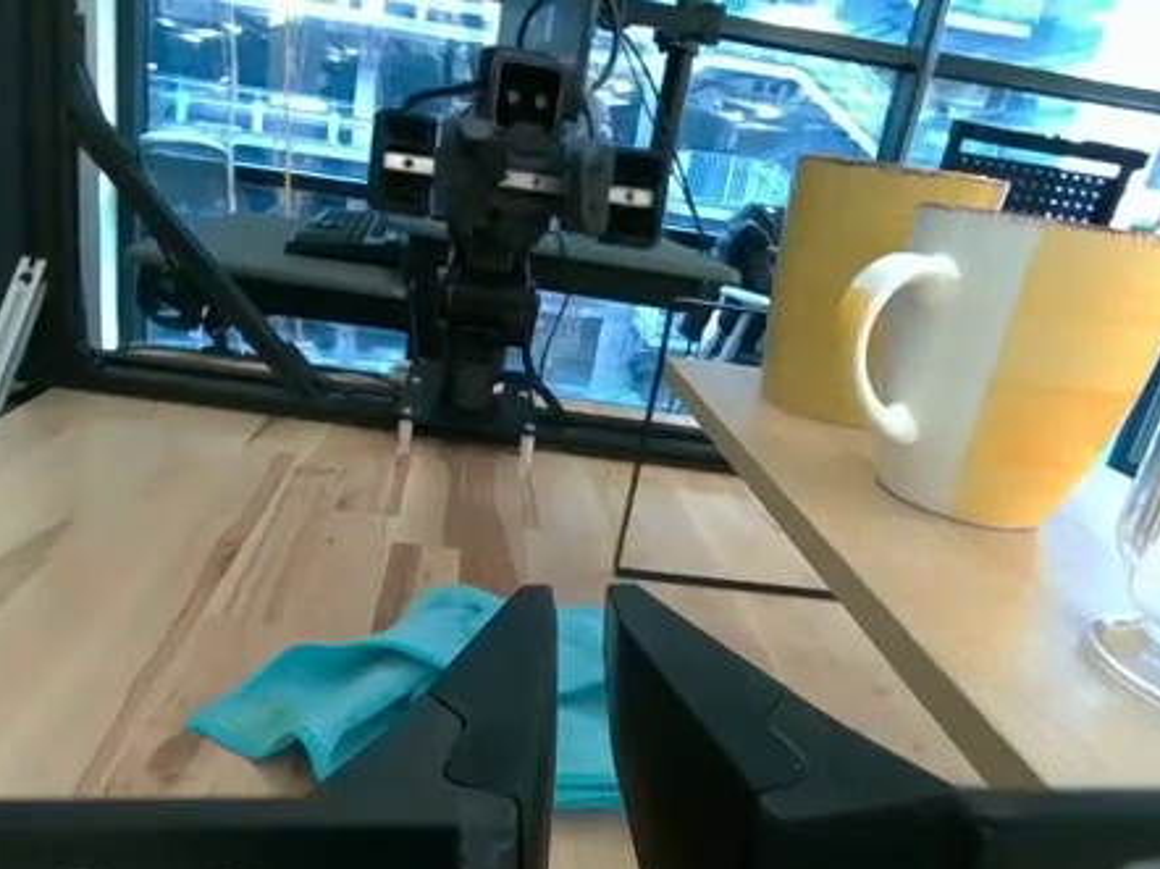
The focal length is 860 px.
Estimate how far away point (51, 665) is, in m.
0.384
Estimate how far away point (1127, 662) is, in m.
0.215
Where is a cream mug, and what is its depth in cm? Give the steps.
Pixel: (1027, 303)
Endpoints: (983, 522), (1030, 219)
Apparent size = √((1030 − 983)² + (522 − 219)²) = 307 px
Real size ≈ 10.3 cm
Depth = focal length × real size / apparent size = 860 × 10.3 / 307 = 28.9 cm
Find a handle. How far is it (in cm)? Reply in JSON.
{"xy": [898, 271], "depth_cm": 27.1}
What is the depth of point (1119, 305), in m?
0.258
